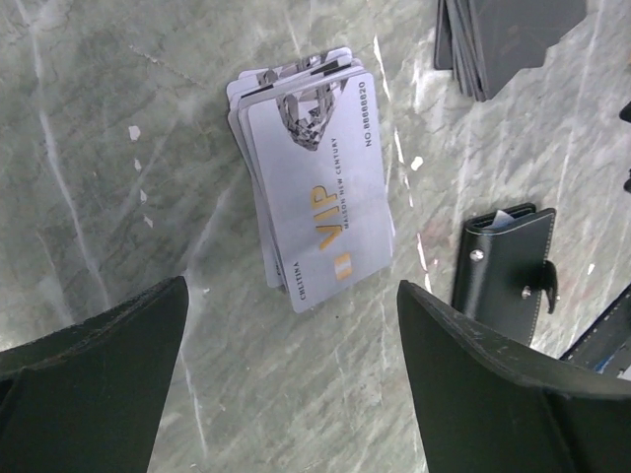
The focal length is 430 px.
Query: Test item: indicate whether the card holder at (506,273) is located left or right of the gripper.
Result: Right.
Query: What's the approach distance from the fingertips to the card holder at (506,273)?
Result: About 6.4 cm.
